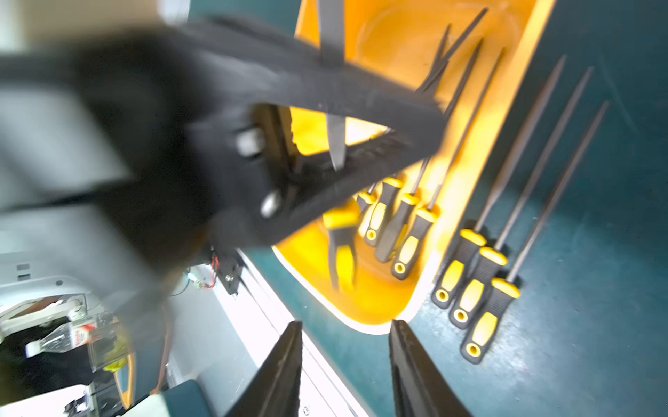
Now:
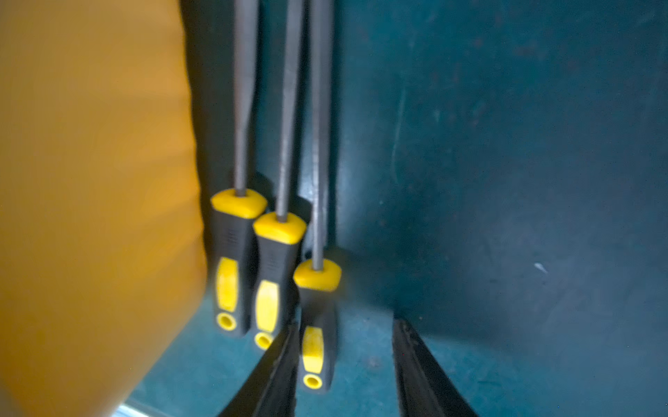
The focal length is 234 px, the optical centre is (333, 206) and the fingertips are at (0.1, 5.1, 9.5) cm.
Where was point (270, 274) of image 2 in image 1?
[481, 277]
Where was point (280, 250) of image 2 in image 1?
[492, 265]
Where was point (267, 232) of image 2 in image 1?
[487, 255]
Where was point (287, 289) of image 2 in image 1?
[484, 290]
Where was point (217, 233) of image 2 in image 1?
[457, 248]
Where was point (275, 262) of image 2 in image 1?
[486, 271]
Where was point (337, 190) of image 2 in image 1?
[531, 247]
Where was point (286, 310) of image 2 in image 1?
[482, 300]
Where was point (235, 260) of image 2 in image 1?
[462, 264]
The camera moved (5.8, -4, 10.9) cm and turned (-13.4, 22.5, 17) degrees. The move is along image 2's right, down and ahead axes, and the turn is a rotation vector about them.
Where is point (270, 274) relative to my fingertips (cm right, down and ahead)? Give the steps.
In image 1: (481, 277)
Lens distortion: small
Corrected for the turn = (481, 277) rotated by (13.4, -22.5, -17) degrees = (376, 188)
Parallax in x = 376 − 270 = 106 px
Pixels from centre = 376 − 333 = 43 px
Depth = (focal length × move right − pixels from centre × move ahead) ÷ parallax = (234 × 5.8 − 43 × 10.9) ÷ 106 = (1357.2 − 468.7) ÷ 106 = 888.5 ÷ 106 = 8.4 cm
Right of the camera = (x − centre x) × depth ÷ focal length = (270 − 333) × 8.4 ÷ 234 = -2.3 cm
Down from the camera = (y − centre y) × depth ÷ focal length = (274 − 206) × 8.4 ÷ 234 = 2.4 cm
From the fingertips = (right, down, depth) − fingertips = (-2.3, 2.4, 8.4) − (0.1, 5.1, 9.5) = (-2.4, -2.7, -1.1) cm
Between the fingers? no
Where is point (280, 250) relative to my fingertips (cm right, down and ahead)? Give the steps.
In image 1: (492, 265)
Lens distortion: small
Corrected for the turn = (492, 265) rotated by (13.4, -22.5, -17) degrees = (382, 176)
Parallax in x = 382 − 280 = 102 px
Pixels from centre = 382 − 333 = 49 px
Depth = (focal length × move right − pixels from centre × move ahead) ÷ parallax = (234 × 5.8 − 49 × 10.9) ÷ 102 = (1357.2 − 534.1) ÷ 102 = 823.1 ÷ 102 = 8.1 cm
Right of the camera = (x − centre x) × depth ÷ focal length = (280 − 333) × 8.1 ÷ 234 = -1.8 cm
Down from the camera = (y − centre y) × depth ÷ focal length = (250 − 206) × 8.1 ÷ 234 = 1.5 cm
From the fingertips = (right, down, depth) − fingertips = (-1.8, 1.5, 8.1) − (0.1, 5.1, 9.5) = (-1.9, -3.6, -1.4) cm
Between the fingers? no
